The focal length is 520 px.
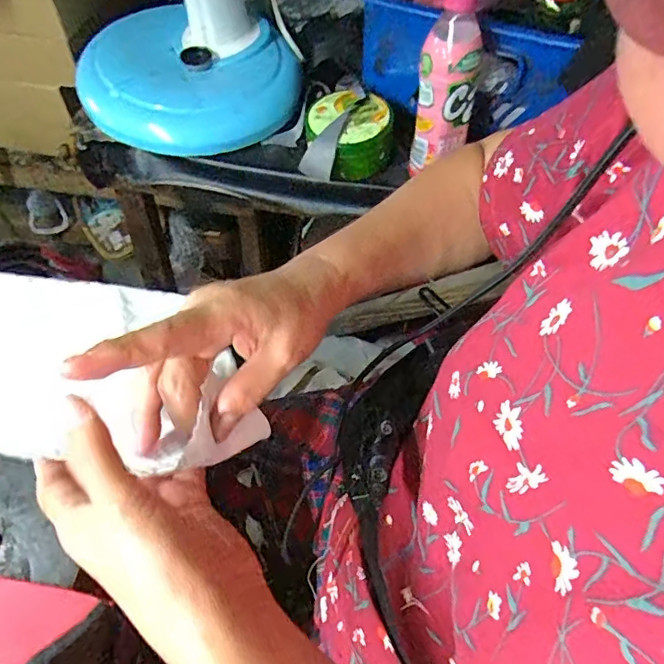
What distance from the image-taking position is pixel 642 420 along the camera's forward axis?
17.3cm

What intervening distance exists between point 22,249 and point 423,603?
4.100ft

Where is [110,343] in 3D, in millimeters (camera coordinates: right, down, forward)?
(-92, 5, 219)

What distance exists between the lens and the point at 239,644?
209mm

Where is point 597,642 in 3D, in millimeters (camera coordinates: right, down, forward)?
(85, 100, 168)

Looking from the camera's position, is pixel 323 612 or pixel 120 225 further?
pixel 120 225

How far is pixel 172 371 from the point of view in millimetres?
255

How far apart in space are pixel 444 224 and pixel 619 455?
237mm

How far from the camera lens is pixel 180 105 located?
0.638 m

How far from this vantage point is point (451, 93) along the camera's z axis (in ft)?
1.722

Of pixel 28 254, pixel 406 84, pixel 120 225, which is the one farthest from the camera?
pixel 28 254

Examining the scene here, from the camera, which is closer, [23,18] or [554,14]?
[554,14]

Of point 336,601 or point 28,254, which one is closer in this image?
point 336,601

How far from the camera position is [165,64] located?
2.189 ft

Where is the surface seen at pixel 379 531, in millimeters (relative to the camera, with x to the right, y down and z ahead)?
(31, 129, 338)

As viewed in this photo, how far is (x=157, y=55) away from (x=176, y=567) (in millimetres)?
661

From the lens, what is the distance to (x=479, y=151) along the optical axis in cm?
39.8

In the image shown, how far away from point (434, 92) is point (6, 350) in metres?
0.451

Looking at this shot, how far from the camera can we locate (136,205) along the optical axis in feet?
2.603

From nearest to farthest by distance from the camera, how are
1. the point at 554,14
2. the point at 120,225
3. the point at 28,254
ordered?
1. the point at 554,14
2. the point at 120,225
3. the point at 28,254

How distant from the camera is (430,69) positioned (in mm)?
518

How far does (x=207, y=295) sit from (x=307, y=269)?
70mm

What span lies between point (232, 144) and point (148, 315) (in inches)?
12.92
